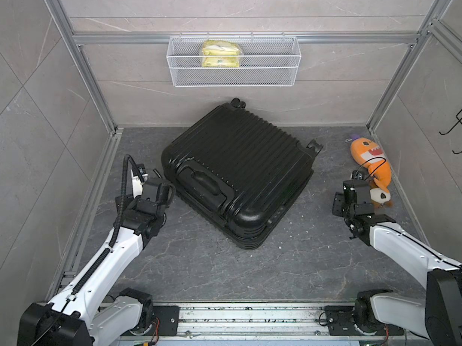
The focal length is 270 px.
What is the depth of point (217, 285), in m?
0.818
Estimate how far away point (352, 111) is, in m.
1.207
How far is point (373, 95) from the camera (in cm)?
113.9
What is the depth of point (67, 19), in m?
0.892
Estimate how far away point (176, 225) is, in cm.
93.4
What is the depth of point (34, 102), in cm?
78.6
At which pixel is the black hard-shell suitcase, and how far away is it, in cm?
(235, 169), 80.8 cm
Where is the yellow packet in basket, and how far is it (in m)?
(216, 53), 0.895 m
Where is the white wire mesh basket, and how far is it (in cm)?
(208, 61), 88.1 cm
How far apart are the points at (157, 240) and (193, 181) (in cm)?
26.2
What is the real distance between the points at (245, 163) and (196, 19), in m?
0.505
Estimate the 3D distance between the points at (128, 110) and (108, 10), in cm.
41.7
